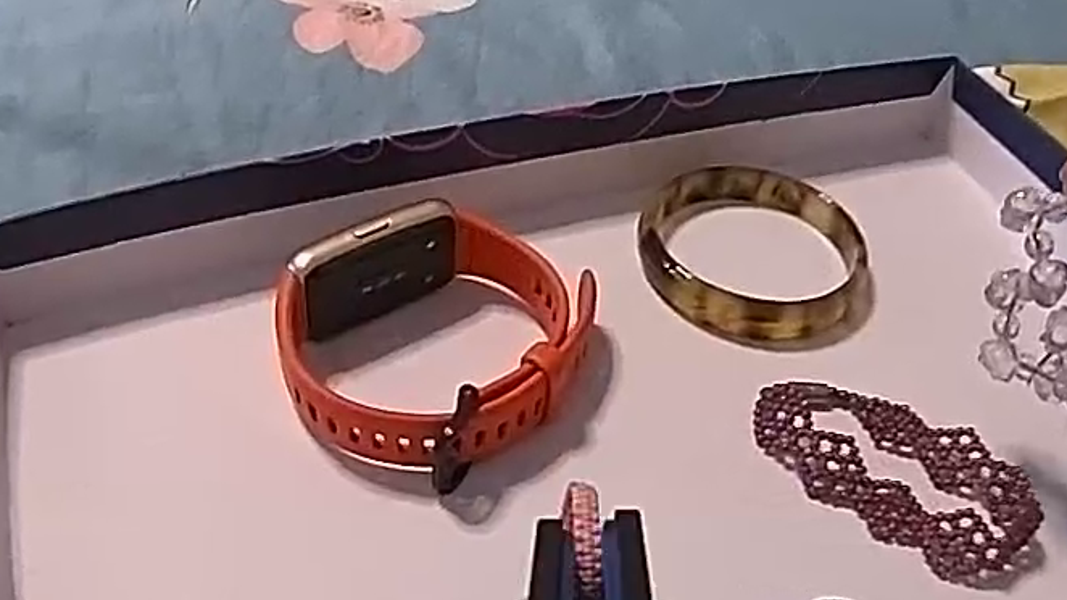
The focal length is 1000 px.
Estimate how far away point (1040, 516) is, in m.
0.20
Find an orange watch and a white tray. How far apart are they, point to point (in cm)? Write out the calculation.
Orange watch: pixel (411, 252), depth ≈ 23.0 cm
White tray: pixel (170, 594), depth ≈ 17.7 cm
Difference across the image ≈ 8.0 cm
Depth difference = 23.0 - 17.7 = 5.3 cm
Total distance = √(difference across the image² + depth difference²) = √(8.0² + 5.3²) = 9.6 cm
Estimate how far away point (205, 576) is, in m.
0.18
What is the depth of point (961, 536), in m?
0.20
